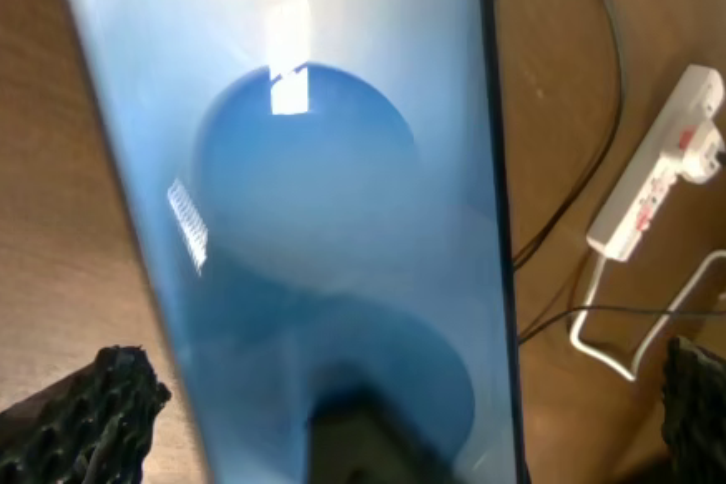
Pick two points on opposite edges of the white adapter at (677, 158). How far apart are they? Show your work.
Real span ≈ 20.7 cm
Endpoints: (614, 261), (723, 85)
Span in pixels = √((723 − 614)² + (261 − 85)²) = 207 px
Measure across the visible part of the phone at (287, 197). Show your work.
Real span ≈ 7.2 cm
Endpoints: (130, 211), (504, 180)
Span in pixels = √((504 − 130)² + (211 − 180)²) = 375 px
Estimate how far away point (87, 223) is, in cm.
24.8
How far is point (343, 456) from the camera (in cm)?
11.6
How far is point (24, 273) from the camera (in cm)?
23.9
